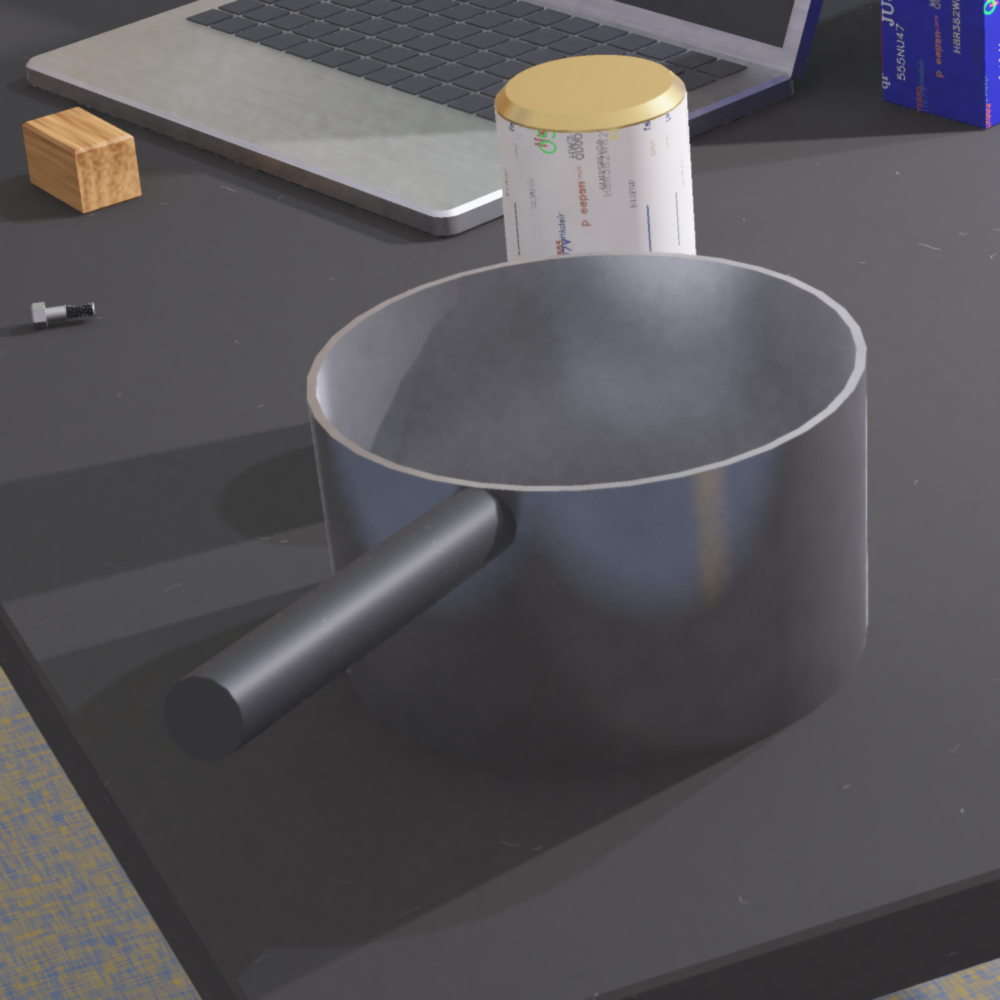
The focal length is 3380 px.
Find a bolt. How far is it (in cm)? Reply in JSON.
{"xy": [57, 314], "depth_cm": 131.5}
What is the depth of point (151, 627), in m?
1.10
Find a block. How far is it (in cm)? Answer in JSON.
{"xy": [82, 160], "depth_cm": 141.0}
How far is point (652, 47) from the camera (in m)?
1.51
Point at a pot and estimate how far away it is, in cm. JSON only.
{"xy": [583, 573], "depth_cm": 96.3}
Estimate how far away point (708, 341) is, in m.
1.10
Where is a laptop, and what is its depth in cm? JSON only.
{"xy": [408, 83], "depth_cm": 149.4}
